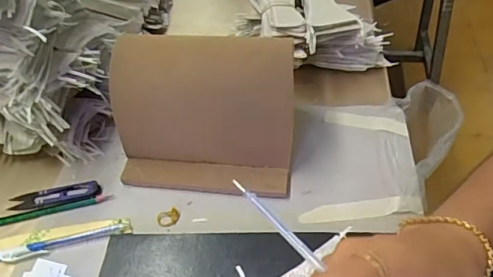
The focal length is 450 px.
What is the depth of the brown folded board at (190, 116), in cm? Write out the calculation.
Opposite edges: (112, 113), (293, 113)
Actual size ≈ 19.2 cm
Apparent size = 293 - 112 = 181 px
Distance from the camera = focal length · actual size / apparent size = 450 · 19.2 / 181 = 47.7 cm
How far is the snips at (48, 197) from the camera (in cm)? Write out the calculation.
Opposite edges: (6, 208), (101, 190)
Actual size ≈ 10.7 cm
Apparent size = √((101 - 6)² + (208 - 190)²) = 97 px
Distance from the camera = focal length · actual size / apparent size = 450 · 10.7 / 97 = 49.6 cm
